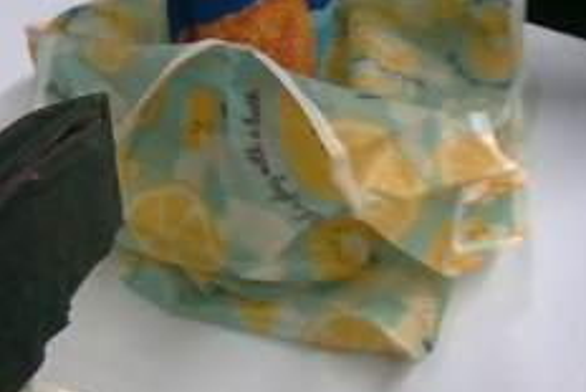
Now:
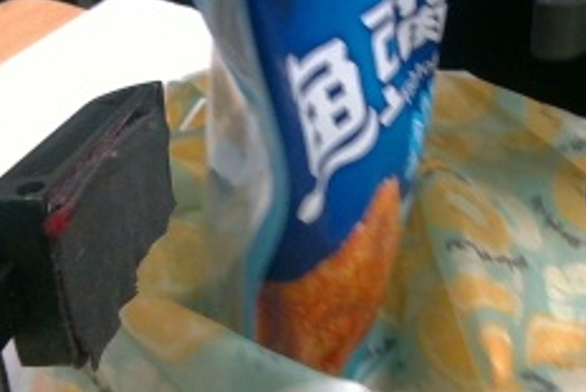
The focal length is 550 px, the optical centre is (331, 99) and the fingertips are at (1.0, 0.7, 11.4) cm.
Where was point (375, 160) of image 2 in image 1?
out of view
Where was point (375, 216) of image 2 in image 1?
[278, 5]
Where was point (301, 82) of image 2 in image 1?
out of view
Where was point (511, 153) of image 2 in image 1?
[437, 22]
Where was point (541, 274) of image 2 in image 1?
[440, 98]
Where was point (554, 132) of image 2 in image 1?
out of view
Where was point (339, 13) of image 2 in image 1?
out of view
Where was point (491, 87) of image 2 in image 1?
out of view
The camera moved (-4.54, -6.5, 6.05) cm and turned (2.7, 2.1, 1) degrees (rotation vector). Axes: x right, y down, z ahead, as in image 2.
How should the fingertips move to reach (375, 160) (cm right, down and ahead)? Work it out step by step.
In image 1: out of view, so can't triangulate
Depth by eye ≈ 16.2 cm
Right of the camera = (x - centre x) * depth / focal length = (375 - 331) * 16.2 / 550 = 1.3 cm
Down from the camera = (y - centre y) * depth / focal length = (160 - 99) * 16.2 / 550 = 1.8 cm
From the fingertips = (right, down, depth) - fingertips = (1.3, 1.8, 16.2) - (1.0, 0.7, 11.4) = (0.3, 1.1, 4.8) cm
Between the fingers? no
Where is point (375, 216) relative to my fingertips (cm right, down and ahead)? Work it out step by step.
In image 1: (278, 5)
Lens distortion: small
With the camera's turn undone = (278, 5) rotated by (-2.7, -2.1, -1) degrees = (257, 32)
Shift in y = 32 - 216 = -184 px
Pixels from centre = 32 - 99 = -67 px
Depth = (focal length * move down - pixels from centre * move ahead) / shift = (550 * (-6.5) - (-67) * 6.05) / (-184) = (-3575 - (-405.35)) / (-184) = -3169.65 / (-184) = 17.2 cm
Right of the camera = (x - centre x) * depth / focal length = (375 - 331) * 17.2 / 550 = 1.4 cm
Down from the camera = (y - centre y) * depth / focal length = (216 - 99) * 17.2 / 550 = 3.7 cm
From the fingertips = (right, down, depth) - fingertips = (1.4, 3.7, 17.2) - (1.0, 0.7, 11.4) = (0.4, 3.0, 5.8) cm
Between the fingers? no
